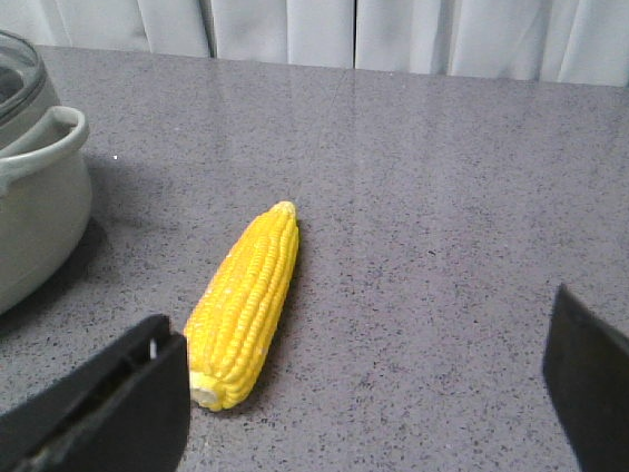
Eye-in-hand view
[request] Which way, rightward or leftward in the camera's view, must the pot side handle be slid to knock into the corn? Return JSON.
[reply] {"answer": "rightward"}
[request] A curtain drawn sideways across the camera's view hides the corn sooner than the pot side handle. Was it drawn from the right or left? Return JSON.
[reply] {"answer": "right"}
